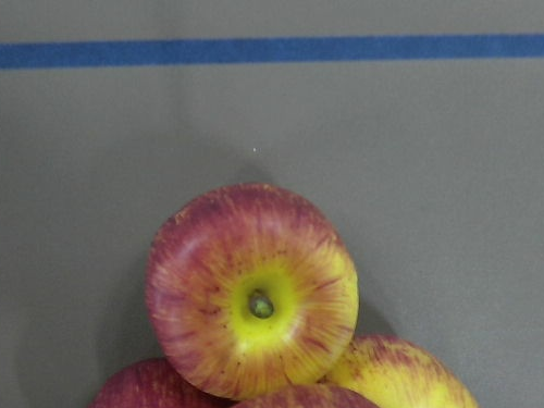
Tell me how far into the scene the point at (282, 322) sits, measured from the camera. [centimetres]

approx. 14.3 centimetres

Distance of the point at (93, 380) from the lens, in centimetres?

approx. 19.0 centimetres

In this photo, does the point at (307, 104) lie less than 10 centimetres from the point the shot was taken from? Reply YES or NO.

NO

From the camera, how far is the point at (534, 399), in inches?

approx. 8.3 inches

